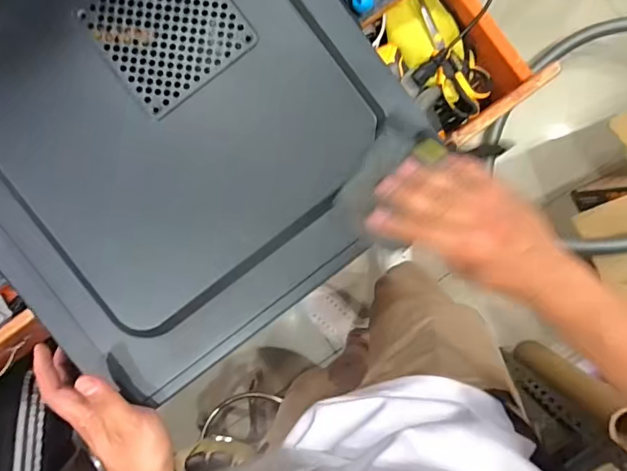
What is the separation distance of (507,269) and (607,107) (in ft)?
4.111

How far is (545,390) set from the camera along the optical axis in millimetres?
1029

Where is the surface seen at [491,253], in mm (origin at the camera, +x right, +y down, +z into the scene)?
(152, 14, 404)

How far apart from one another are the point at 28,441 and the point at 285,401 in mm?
482

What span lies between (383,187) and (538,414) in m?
0.842

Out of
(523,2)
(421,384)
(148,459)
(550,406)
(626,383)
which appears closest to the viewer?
(626,383)

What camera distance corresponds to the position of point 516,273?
16.10 inches

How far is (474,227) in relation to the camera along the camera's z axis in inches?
15.63

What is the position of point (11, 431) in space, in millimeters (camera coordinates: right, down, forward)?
(-541, 349, 876)

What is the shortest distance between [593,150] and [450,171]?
108.1 centimetres

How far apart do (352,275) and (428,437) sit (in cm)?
87.1

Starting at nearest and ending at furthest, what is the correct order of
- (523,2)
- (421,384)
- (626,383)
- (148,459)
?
(626,383) → (148,459) → (421,384) → (523,2)

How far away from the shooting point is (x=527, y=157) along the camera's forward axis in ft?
4.288

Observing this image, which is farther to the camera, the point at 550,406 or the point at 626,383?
the point at 550,406

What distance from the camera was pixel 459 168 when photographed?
0.416 m

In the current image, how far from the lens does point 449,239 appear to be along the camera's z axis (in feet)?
1.338

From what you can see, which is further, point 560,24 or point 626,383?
point 560,24

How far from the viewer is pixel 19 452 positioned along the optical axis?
86.8 centimetres

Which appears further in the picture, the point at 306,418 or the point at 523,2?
the point at 523,2

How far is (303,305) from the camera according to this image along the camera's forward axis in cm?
131.6

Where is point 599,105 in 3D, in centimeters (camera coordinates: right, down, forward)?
(84.0, -38.2, 136.0)

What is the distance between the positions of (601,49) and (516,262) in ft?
4.202

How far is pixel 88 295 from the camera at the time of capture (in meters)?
0.449
